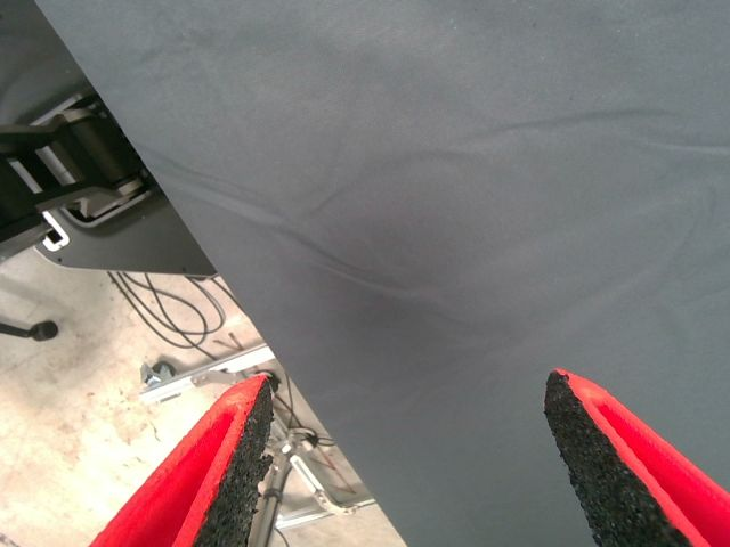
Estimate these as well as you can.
The spot at pixel (711, 170) and the spot at pixel (139, 198): which one is nearer to the camera? Tell me briefly. -> The spot at pixel (711, 170) sits closer.
Relative to the spot at pixel (264, 423), how far back does the spot at pixel (559, 169) sit? Tell me briefly. -> 16.6 centimeters more distance.
For the spot at pixel (69, 362) and the spot at pixel (431, 34), whose distance to the camera is larger? Tell me briefly. -> My answer is the spot at pixel (69, 362).
how far away is the spot at pixel (175, 367) from the camera in this shot
Tell me briefly. -> Its depth is about 154.9 centimeters.
